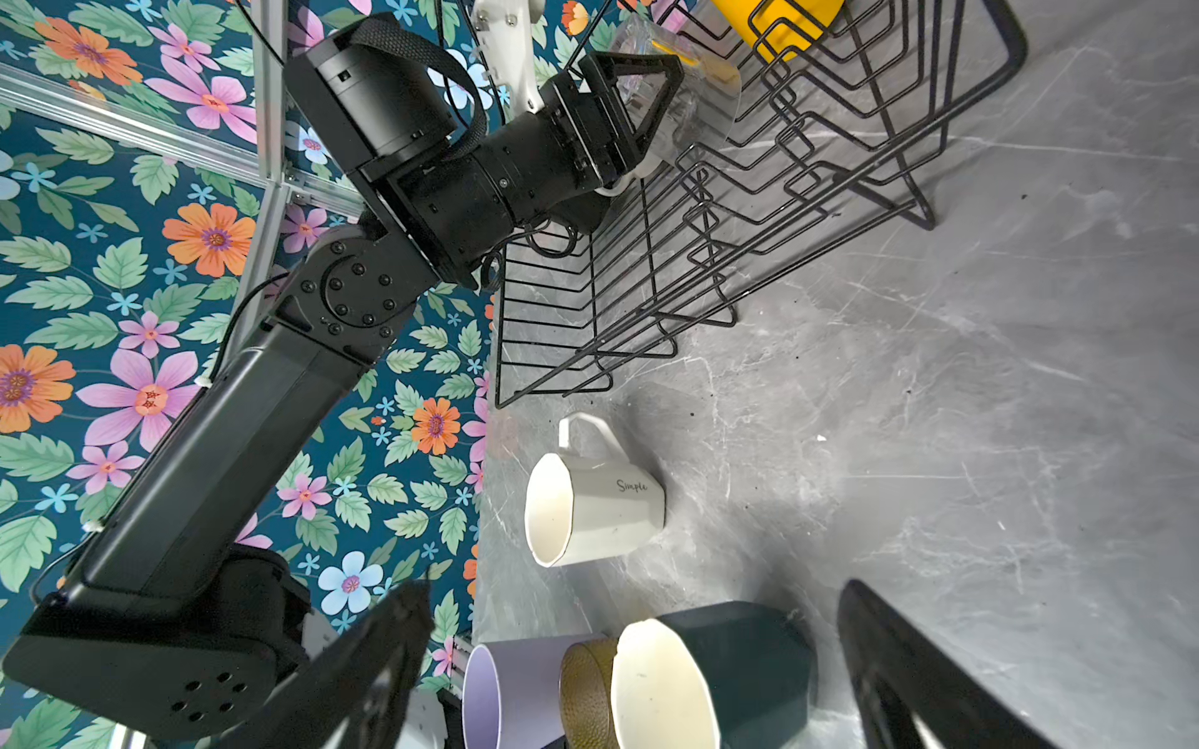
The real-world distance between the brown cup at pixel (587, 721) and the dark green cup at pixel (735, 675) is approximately 16 cm.
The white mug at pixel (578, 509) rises 11 cm from the table.
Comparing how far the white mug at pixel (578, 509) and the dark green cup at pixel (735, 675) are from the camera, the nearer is the dark green cup.
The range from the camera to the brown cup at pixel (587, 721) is 31 cm.
